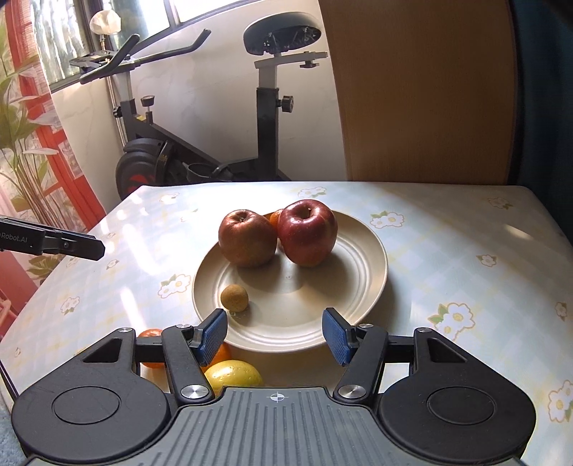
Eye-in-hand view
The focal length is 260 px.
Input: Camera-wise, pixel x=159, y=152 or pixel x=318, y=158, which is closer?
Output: Pixel x=159, y=152
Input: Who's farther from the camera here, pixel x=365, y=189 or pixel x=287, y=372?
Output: Pixel x=365, y=189
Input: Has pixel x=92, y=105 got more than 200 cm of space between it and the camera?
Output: No
